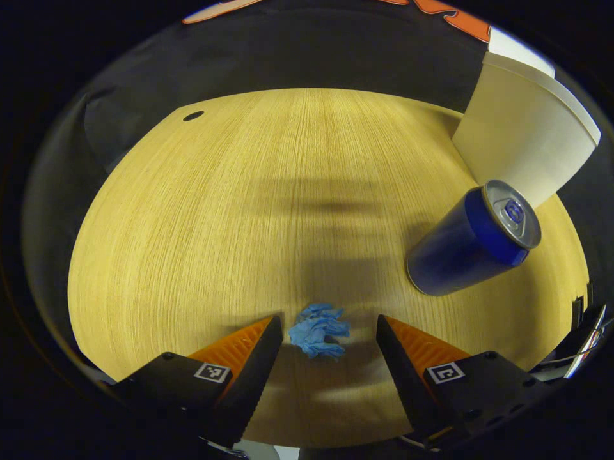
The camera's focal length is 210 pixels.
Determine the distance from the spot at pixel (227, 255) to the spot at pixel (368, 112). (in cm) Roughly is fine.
I get 37 centimeters.
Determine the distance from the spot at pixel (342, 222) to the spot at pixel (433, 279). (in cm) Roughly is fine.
I get 10 centimeters.
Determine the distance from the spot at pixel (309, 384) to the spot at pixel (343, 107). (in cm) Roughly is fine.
I get 46 centimeters.
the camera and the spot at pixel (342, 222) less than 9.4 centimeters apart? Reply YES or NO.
NO
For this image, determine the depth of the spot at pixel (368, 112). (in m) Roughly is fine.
Estimated at 0.32 meters.
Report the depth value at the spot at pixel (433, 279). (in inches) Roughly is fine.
Around 5 inches.
